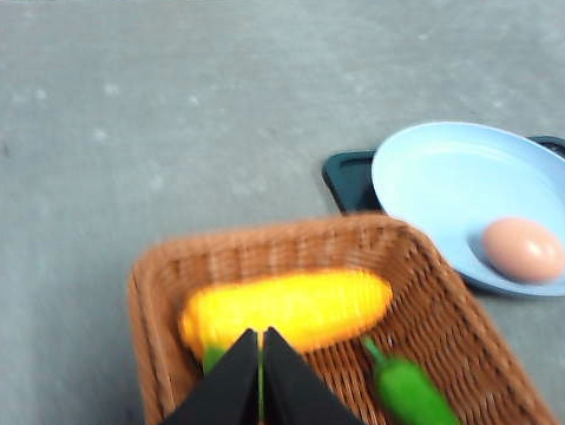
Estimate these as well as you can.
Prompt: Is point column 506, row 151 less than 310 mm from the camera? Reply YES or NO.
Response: NO

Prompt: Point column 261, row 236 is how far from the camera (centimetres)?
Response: Looks like 34.3 cm.

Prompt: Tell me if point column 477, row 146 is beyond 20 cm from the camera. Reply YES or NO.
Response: YES

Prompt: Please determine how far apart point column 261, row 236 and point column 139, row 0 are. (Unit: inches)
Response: About 19.2 in, straight-line.

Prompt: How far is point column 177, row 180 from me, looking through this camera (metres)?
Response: It's roughly 0.464 m from the lens.

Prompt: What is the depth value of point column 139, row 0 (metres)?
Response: I'd estimate 0.694 m.

